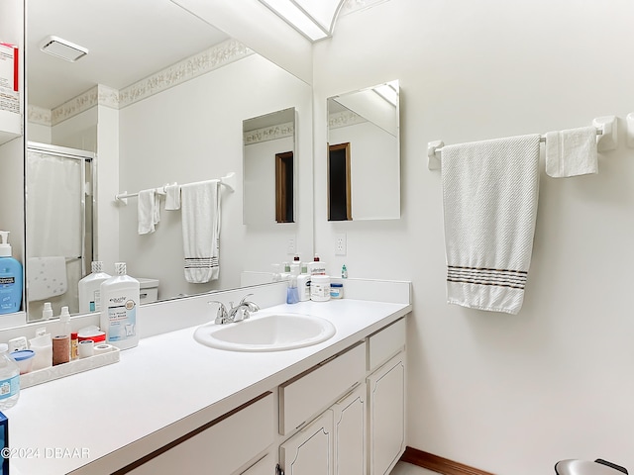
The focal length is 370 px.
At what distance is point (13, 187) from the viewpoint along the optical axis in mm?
994

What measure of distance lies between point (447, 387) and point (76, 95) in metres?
1.87

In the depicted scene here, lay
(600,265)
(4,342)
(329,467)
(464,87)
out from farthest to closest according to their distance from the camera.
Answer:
1. (464,87)
2. (600,265)
3. (329,467)
4. (4,342)

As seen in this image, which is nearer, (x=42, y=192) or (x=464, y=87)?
(x=42, y=192)

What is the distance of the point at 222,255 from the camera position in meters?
1.63

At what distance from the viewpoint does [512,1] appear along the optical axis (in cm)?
156

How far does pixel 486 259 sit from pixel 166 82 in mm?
1450

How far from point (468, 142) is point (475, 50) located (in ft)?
1.34

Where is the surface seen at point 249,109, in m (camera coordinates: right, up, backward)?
(-0.33, 0.63, -1.79)

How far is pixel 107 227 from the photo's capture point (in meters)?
1.21

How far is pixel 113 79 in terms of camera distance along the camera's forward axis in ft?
4.07

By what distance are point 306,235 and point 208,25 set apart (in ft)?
3.63

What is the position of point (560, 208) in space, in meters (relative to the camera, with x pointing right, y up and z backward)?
(0.97, 0.12, -1.46)

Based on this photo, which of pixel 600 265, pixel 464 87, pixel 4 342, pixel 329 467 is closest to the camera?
pixel 4 342

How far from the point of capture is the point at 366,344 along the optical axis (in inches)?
55.7

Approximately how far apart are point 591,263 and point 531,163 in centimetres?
45

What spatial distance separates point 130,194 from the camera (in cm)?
127

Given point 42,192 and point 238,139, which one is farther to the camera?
point 238,139

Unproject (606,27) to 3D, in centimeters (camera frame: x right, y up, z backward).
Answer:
(110, 80, -139)

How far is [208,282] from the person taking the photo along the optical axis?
1.54 m

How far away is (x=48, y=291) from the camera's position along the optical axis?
3.43ft

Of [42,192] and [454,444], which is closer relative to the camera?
[42,192]

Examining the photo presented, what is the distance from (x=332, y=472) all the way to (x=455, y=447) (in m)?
0.82
